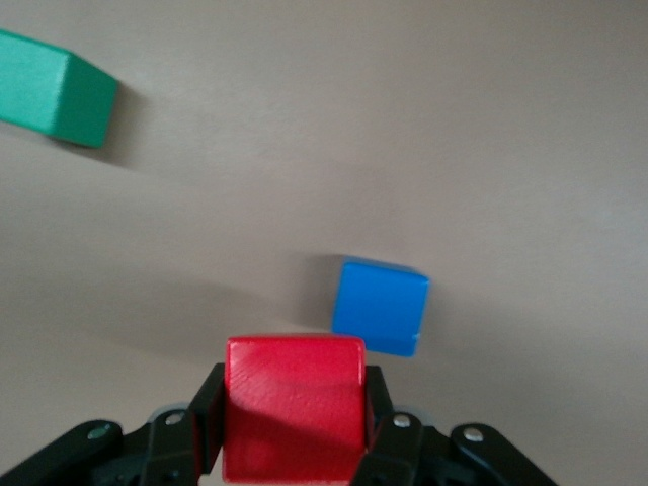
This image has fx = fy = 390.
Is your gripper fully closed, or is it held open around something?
Held open around a block
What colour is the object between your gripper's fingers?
Red
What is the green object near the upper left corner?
A green block
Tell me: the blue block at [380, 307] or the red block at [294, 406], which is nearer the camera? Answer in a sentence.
Measured from the camera, the closer of the blue block at [380, 307] and the red block at [294, 406] is the red block.
